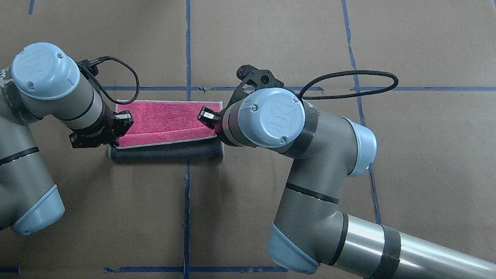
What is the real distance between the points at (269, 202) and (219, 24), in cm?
46.0
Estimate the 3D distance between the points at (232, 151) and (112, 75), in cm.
33.6
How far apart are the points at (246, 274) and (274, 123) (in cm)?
40.3
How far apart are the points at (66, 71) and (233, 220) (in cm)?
46.1
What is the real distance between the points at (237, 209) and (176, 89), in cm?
31.0
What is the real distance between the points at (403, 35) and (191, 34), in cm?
52.6
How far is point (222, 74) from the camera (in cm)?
90.5
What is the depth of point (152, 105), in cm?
87.9
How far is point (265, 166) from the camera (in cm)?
83.0
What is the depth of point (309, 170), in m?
0.52
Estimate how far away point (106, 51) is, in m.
0.94
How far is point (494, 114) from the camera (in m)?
0.88
